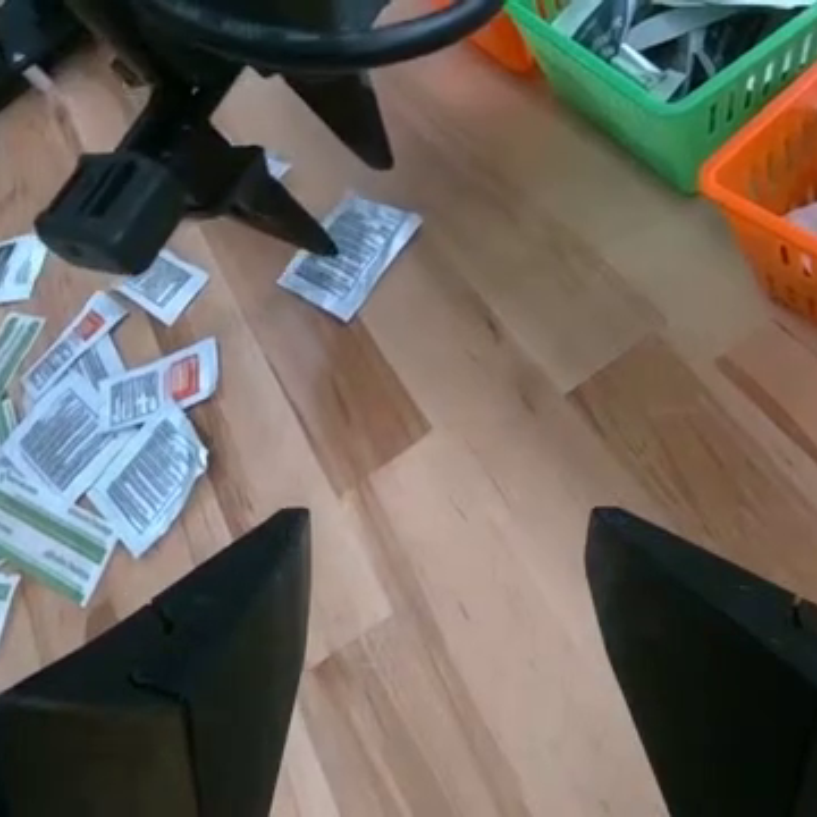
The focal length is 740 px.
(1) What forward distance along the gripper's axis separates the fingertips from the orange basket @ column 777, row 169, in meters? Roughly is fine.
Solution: 0.13
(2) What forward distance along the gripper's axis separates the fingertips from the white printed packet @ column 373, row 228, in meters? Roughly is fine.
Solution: 0.24
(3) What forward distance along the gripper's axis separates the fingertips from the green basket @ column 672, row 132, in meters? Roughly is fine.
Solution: 0.15
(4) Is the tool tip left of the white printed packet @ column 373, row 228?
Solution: No
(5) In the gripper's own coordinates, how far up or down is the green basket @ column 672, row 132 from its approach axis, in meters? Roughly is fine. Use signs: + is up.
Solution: 0.06
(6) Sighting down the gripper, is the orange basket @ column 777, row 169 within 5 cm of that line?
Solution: No
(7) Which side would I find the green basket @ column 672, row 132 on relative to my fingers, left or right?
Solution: right
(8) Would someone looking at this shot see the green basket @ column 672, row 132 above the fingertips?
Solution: Yes
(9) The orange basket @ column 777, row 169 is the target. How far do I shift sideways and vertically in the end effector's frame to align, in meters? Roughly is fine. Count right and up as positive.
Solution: [0.10, 0.05]
